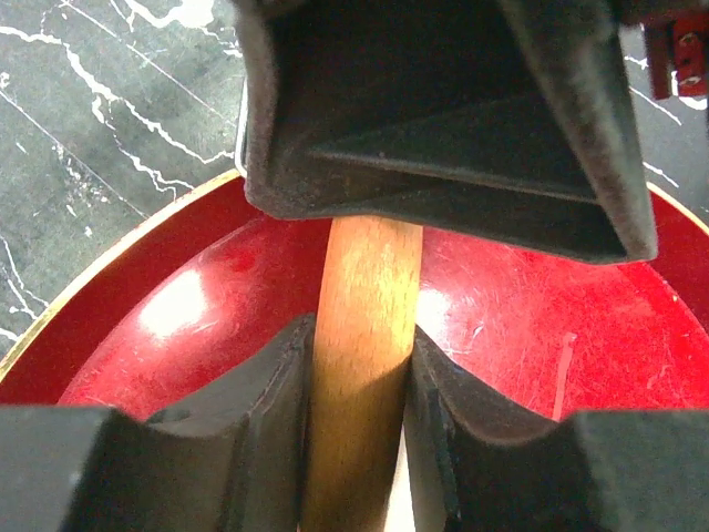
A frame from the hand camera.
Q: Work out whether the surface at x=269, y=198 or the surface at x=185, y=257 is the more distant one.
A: surface at x=185, y=257
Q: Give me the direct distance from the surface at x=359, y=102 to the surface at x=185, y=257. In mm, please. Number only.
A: 91
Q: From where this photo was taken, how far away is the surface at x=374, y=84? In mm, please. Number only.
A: 67
